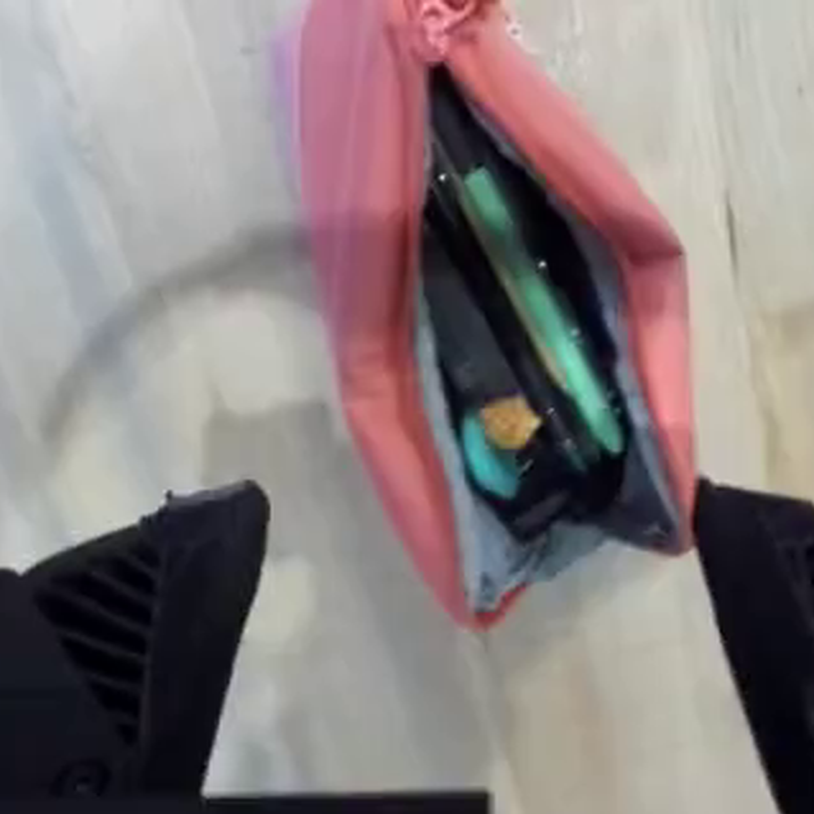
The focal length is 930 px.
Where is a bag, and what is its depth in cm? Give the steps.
Location: (496, 246)
Edge pixels: (328, 327), (681, 259)
Apparent span = √((681 - 328)² + (327 - 259)²) = 359 px
Real span ≈ 11.4 cm
Distance = focal length · real span / apparent span = 930 · 11.4 / 359 = 29.5 cm
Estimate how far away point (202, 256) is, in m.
0.343
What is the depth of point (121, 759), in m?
0.115
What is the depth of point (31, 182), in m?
0.329
